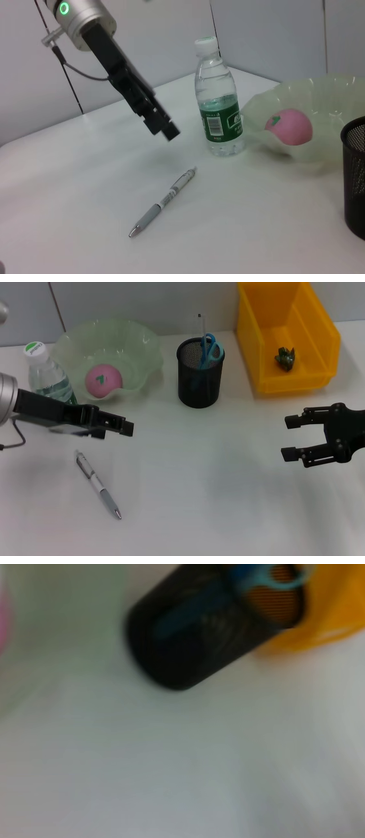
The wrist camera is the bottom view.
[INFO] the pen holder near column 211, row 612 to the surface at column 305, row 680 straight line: 206 mm
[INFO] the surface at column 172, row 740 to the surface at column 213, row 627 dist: 85 mm
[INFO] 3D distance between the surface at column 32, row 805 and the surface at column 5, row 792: 17 mm
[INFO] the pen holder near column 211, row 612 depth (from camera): 324 mm
